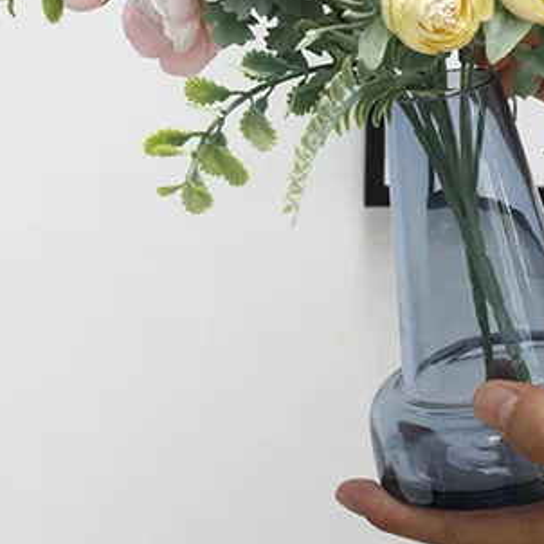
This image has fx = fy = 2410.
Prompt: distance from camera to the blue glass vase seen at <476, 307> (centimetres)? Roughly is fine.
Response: The blue glass vase seen at <476, 307> sits about 94 centimetres away.

